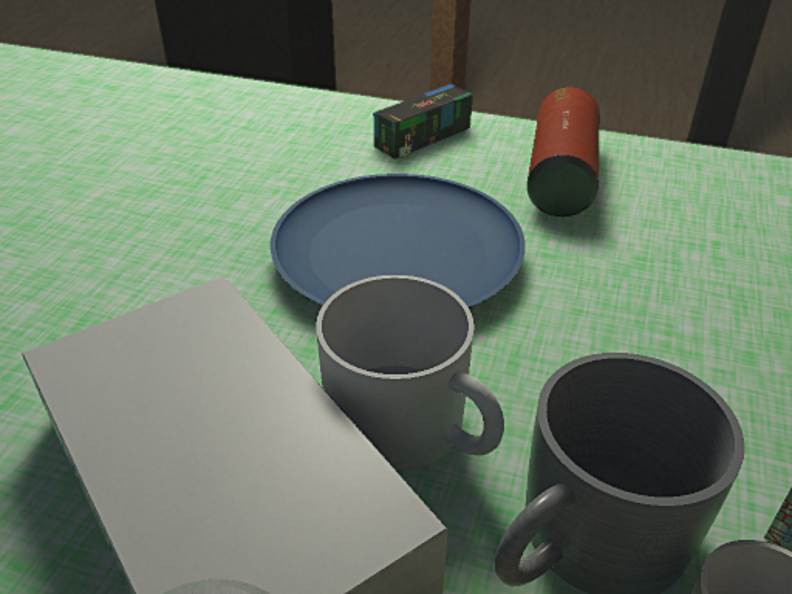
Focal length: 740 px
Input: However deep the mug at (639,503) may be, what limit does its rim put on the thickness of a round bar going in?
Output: About 3.0 inches.
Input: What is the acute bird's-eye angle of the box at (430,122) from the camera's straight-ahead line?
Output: About 49 deg.
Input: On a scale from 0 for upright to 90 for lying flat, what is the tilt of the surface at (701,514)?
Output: About 1 deg.
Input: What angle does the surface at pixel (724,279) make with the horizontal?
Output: About 0 deg.
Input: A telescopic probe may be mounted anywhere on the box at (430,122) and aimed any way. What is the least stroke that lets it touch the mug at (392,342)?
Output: About 10.2 inches.
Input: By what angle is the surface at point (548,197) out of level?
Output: About 90 deg.
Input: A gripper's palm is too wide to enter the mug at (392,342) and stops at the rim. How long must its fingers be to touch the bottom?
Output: About 2.5 inches.
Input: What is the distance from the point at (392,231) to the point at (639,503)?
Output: About 12.3 inches.
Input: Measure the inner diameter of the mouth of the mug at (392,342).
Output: About 2.9 inches.
